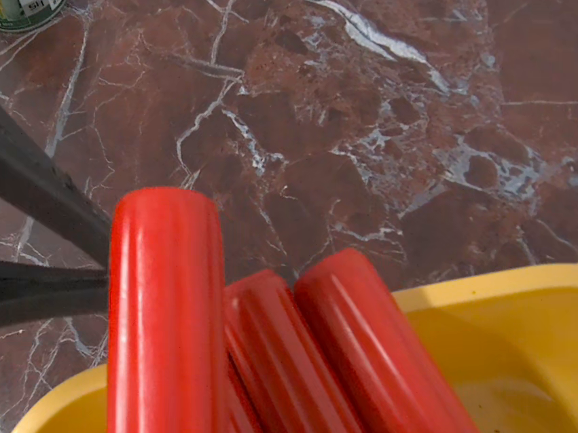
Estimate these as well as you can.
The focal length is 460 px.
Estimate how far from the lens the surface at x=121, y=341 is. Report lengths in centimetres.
8.5 centimetres
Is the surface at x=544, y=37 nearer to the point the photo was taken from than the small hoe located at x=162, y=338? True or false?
false
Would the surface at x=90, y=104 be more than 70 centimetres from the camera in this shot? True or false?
false
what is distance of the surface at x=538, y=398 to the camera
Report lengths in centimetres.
21.7 centimetres
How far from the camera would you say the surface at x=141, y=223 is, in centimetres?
9.1 centimetres
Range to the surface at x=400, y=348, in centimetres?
13.6 centimetres
